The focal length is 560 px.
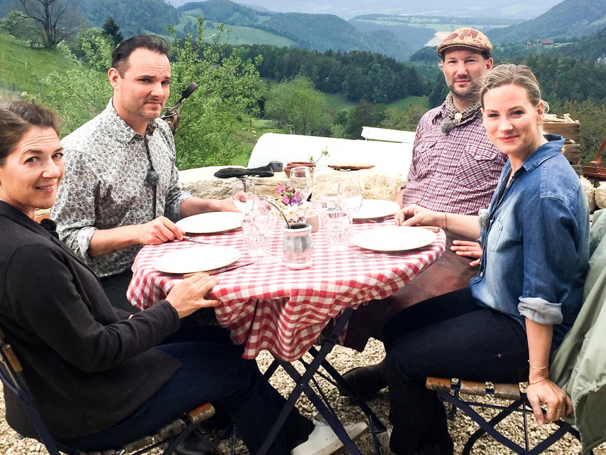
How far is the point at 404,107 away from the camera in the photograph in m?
19.0

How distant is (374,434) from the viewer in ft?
7.78

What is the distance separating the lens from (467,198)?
2976mm

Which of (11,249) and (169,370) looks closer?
(11,249)

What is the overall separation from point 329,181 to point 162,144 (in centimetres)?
203

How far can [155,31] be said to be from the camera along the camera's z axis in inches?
1066

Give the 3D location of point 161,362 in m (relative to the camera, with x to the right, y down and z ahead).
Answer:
(-0.46, 0.44, 1.83)

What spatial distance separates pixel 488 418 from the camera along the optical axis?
9.25 ft

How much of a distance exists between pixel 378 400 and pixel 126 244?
60.1 inches

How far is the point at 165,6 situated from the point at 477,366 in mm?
30175

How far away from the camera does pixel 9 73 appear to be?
44.3 ft

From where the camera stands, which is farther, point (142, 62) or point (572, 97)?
point (572, 97)

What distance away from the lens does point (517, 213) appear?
1.79m

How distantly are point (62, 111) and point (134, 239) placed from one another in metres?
7.33

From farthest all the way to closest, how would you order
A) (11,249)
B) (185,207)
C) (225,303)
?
(185,207)
(225,303)
(11,249)

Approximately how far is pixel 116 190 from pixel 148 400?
127cm

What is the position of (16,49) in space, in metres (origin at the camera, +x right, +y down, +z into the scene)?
(-7.25, -4.51, 14.49)

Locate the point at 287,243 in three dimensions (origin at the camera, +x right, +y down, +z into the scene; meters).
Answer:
(-0.05, 0.05, 1.87)

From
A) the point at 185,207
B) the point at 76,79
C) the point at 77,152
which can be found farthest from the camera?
the point at 76,79

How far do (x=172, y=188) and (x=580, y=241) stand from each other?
2.22m

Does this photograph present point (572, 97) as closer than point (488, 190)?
No

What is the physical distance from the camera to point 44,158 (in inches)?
69.3

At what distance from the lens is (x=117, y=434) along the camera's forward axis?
1.72 meters
